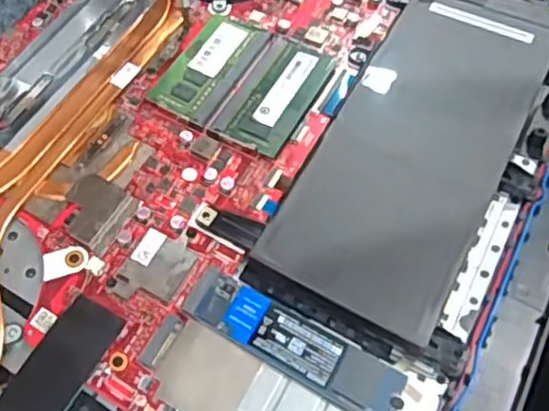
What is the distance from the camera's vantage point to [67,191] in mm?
294

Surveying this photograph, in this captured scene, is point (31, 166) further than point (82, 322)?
Yes

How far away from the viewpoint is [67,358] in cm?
26.0

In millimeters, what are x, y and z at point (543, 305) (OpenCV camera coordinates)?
(101, 37, 296)

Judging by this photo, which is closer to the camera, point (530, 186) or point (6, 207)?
point (6, 207)

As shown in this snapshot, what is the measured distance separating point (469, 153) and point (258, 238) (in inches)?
4.12

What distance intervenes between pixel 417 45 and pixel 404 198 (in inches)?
3.40

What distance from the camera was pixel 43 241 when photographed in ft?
0.932

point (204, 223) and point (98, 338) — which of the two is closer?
point (98, 338)

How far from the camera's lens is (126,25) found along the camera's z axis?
35.2 centimetres

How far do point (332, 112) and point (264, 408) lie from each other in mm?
143

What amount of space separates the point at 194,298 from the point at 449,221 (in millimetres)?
112

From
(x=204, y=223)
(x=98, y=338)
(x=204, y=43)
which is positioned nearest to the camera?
(x=98, y=338)

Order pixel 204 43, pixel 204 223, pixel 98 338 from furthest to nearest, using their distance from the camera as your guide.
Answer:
pixel 204 43, pixel 204 223, pixel 98 338

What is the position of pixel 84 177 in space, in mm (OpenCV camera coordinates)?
(-86, -12, 297)

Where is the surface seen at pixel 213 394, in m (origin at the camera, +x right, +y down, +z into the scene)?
(-0.024, 0.069, 0.257)

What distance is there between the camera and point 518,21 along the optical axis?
0.363 m

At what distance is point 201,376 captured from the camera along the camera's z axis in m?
0.260

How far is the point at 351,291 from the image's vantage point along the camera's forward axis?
27.8 cm

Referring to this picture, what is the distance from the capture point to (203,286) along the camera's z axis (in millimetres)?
276

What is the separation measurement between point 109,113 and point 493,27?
0.648ft

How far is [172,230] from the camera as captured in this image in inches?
11.36
